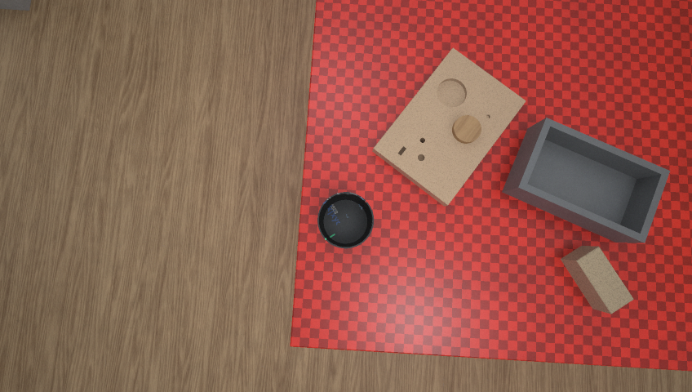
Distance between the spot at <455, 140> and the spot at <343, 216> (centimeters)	18.8 cm
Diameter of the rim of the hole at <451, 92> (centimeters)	4.2 cm
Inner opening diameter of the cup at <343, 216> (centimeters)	6.7 cm
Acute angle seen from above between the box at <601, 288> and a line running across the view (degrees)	59 deg
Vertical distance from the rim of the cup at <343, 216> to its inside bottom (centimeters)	4.9 cm
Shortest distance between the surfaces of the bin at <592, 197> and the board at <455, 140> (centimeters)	2.8 cm
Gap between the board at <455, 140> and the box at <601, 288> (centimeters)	17.0 cm
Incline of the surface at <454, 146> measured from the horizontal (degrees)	0 deg
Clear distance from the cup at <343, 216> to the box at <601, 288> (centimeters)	26.7 cm
